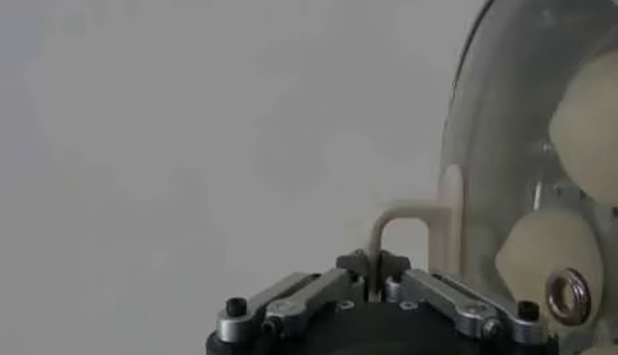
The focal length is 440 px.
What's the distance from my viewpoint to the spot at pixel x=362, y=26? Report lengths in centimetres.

51.9 centimeters

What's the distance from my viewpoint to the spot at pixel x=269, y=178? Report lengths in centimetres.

51.9 centimeters

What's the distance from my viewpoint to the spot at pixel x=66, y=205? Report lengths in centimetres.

52.8 centimeters

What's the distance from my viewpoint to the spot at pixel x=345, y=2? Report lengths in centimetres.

51.9 centimeters

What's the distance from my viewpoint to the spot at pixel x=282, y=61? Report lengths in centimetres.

51.9 centimeters

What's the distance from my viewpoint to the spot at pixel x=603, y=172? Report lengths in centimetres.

18.0 centimeters

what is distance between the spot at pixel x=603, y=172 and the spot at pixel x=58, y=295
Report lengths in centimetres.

55.3 centimeters

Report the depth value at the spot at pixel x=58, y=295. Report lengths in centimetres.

52.9 centimeters

